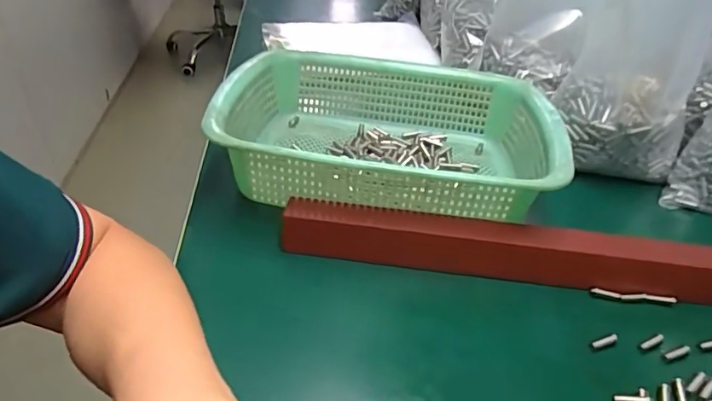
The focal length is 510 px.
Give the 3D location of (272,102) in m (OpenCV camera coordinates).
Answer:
(-0.088, -0.103, 0.538)

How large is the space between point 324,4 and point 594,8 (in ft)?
3.494

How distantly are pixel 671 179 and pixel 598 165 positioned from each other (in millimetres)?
75

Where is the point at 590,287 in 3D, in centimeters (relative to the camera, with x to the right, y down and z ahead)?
(18.3, 6.8, 40.0)

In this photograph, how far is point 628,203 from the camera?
0.538 meters

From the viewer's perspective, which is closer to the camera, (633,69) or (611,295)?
(611,295)

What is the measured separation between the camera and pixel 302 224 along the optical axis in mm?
392

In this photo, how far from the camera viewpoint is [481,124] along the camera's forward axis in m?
0.562

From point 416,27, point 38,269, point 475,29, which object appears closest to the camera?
point 38,269

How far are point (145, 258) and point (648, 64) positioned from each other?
54.3 centimetres

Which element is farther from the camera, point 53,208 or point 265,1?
point 265,1

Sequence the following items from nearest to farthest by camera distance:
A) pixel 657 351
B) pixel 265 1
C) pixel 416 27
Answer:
pixel 657 351 → pixel 416 27 → pixel 265 1

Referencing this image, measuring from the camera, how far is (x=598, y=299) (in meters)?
0.396

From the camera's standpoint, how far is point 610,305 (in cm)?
39.2

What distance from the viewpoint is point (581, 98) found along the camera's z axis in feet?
1.665

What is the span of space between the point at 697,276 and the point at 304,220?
29.6cm

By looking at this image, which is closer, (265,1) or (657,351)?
(657,351)

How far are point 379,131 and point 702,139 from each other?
321mm

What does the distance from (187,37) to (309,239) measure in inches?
93.05

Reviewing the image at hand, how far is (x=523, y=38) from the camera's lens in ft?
1.993

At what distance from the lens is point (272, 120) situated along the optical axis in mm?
553

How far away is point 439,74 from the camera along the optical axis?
0.547 meters

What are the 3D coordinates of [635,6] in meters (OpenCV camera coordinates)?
(0.292, -0.203, 0.528)
